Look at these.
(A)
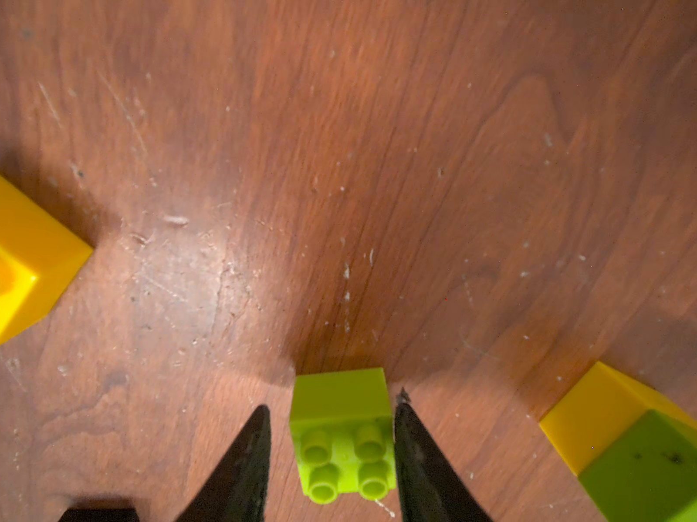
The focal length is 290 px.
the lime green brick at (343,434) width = 3 cm
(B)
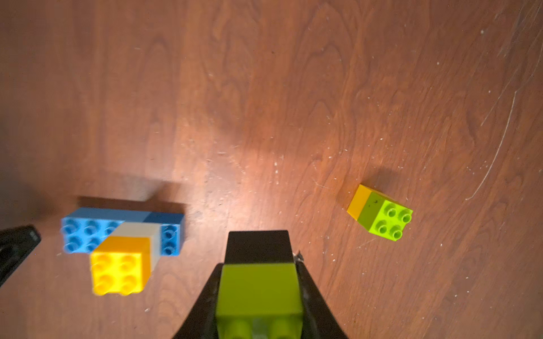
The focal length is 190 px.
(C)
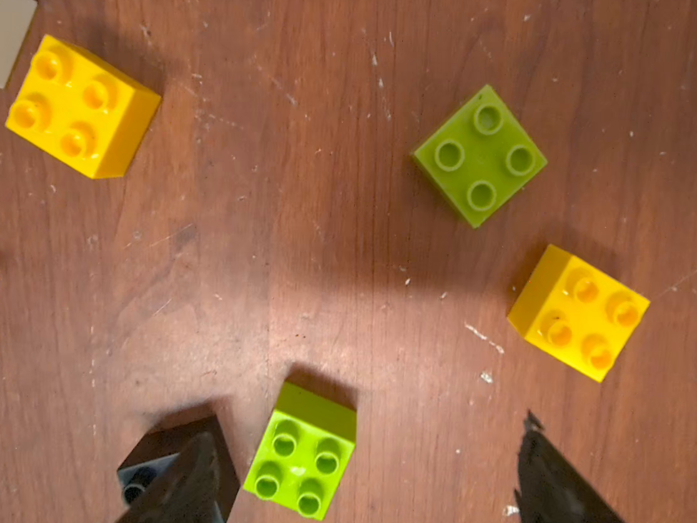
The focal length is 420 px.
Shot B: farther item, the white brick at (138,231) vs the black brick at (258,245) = the white brick
